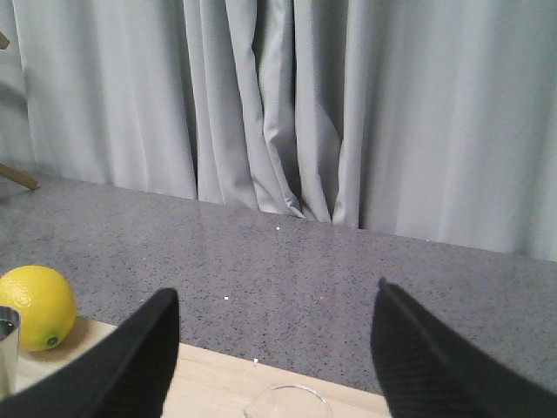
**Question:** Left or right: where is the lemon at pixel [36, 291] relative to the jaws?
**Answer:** The lemon at pixel [36, 291]? left.

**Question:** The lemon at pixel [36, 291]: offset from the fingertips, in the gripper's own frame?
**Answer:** It's 205 mm left, 129 mm down and 217 mm forward.

